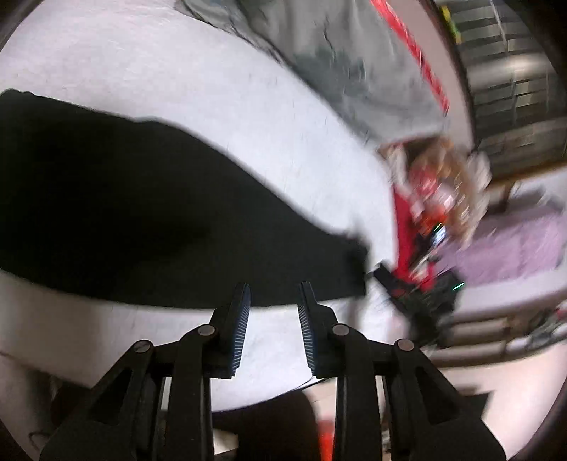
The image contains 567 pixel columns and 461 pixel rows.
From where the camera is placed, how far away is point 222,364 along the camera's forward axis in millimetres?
63

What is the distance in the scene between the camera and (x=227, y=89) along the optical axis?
23.5 centimetres

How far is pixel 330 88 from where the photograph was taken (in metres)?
0.39

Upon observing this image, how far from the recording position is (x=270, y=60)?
32.2 centimetres

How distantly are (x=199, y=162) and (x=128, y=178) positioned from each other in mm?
72

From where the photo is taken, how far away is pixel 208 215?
19.5 cm

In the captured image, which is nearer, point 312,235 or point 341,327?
point 341,327

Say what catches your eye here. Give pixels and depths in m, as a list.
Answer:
- grey flowered pillow (354, 64): 0.309 m
- black pants (142, 213): 0.152 m
- white quilted bed (213, 89): 0.220 m

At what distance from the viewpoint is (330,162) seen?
370 mm

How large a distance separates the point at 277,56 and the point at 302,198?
321 mm

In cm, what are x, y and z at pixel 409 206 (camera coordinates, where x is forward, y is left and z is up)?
(76.1, -54.6, 11.0)

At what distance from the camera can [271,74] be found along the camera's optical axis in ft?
1.01

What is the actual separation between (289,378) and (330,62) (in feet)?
1.76

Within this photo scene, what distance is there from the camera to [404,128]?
1.392 feet

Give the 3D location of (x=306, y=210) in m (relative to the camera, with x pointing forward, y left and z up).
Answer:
(0.302, -0.043, 0.032)

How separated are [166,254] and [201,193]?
64 mm

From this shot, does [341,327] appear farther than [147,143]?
No

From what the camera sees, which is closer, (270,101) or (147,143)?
(147,143)
